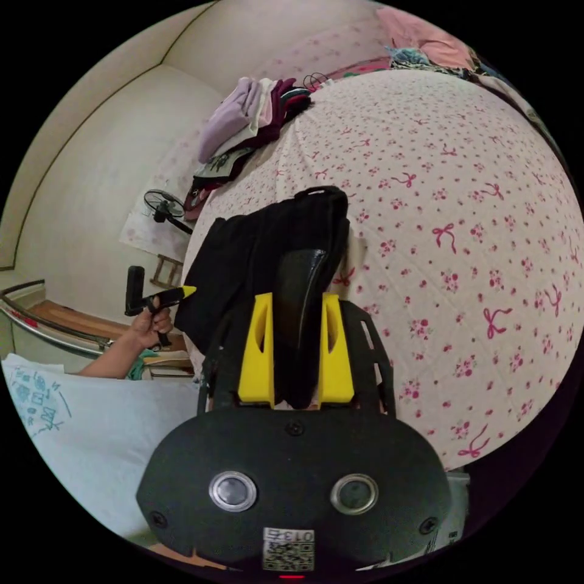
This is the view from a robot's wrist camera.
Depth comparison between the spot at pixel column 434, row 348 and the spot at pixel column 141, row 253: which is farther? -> spot at pixel column 141, row 253
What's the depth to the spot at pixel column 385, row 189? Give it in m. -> 0.167
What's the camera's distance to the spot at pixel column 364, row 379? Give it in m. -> 0.064
